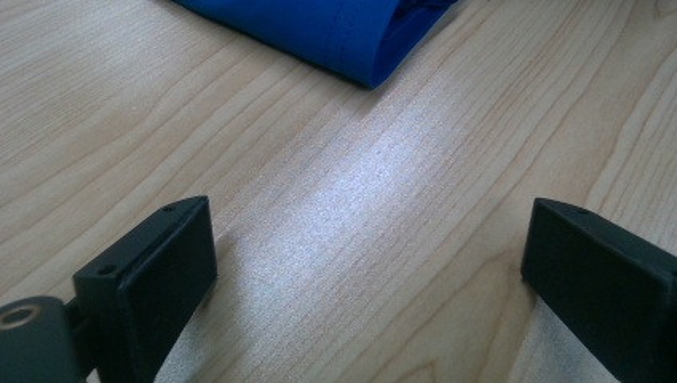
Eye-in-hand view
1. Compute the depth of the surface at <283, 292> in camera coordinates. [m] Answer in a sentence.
The z-distance from the camera to the surface at <283, 292> is 0.096 m.
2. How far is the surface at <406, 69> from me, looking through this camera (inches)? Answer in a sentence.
The camera sees the surface at <406, 69> at a depth of 5.3 in.
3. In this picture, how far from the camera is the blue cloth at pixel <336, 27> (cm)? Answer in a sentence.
Looking through the camera, the blue cloth at pixel <336, 27> is about 11.7 cm away.
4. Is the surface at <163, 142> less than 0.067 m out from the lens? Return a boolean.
False
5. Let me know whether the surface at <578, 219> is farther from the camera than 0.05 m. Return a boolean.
True
